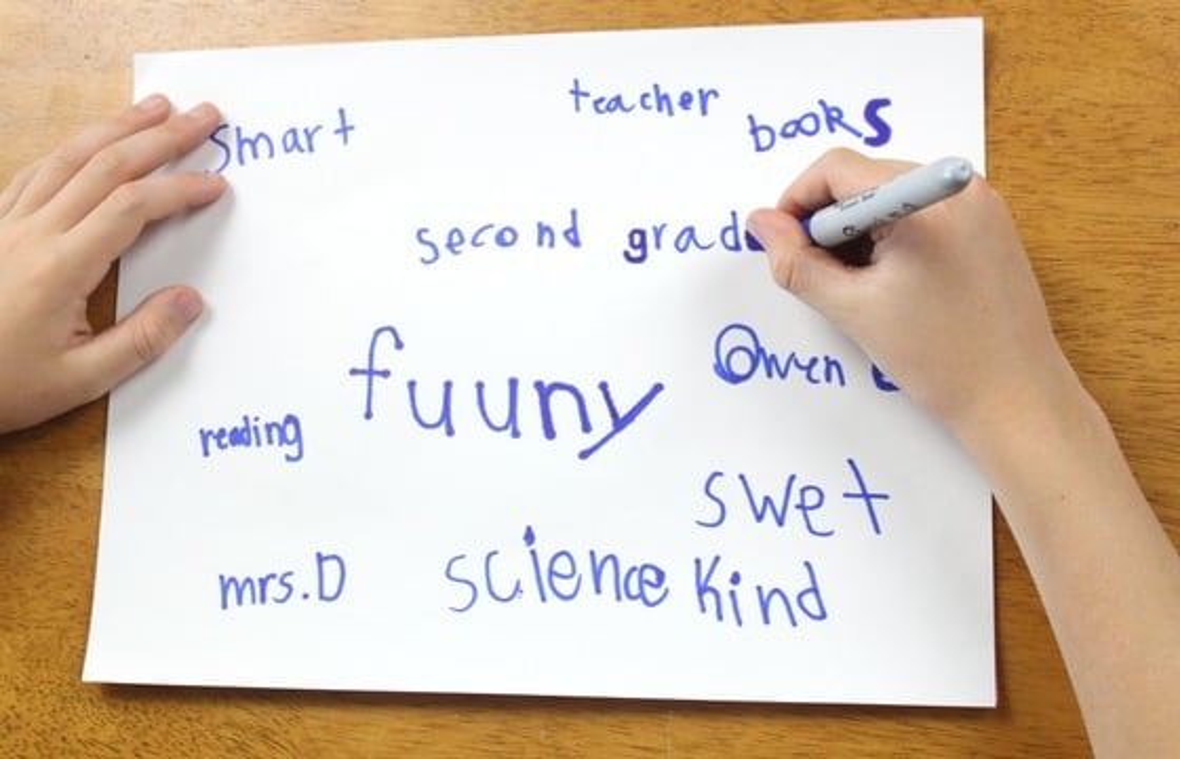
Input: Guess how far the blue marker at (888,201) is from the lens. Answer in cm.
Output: 48.2
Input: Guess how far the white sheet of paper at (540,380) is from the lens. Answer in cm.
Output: 56.1
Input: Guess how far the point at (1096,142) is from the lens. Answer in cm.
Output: 55.1
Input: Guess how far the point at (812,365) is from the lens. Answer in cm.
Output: 55.1
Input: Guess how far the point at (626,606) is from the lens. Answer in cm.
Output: 54.8
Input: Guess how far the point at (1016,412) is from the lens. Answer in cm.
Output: 51.8
